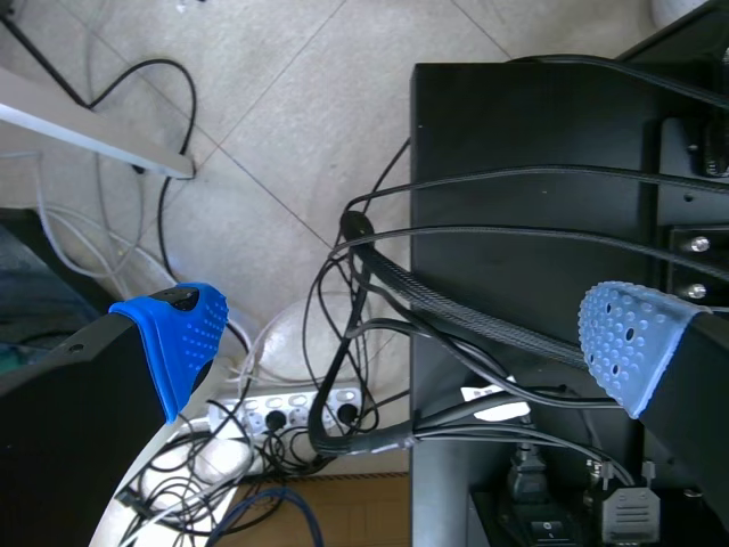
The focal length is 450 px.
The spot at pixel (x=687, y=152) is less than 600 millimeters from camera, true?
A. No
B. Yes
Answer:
B
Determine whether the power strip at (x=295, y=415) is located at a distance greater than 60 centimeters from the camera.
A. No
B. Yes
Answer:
B
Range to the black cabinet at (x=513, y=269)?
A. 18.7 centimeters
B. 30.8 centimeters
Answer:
B
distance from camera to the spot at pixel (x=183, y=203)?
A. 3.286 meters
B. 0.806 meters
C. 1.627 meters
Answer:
B
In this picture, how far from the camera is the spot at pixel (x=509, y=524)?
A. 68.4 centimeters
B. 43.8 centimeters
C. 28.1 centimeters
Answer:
C
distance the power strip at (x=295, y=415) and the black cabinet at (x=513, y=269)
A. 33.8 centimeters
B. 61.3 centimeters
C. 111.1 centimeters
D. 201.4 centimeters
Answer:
B
